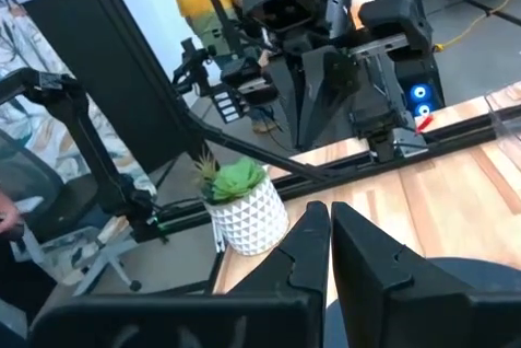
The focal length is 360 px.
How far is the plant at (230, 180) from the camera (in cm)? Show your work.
Real span ≈ 11.5 cm
Edge pixels: (201, 180), (262, 180)
Apparent span = 262 - 201 = 61 px
Distance = focal length * real span / apparent span = 360 * 11.5 / 61 = 67.9 cm
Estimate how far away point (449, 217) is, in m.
0.57
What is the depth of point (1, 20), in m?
2.44
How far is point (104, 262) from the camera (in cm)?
229.4
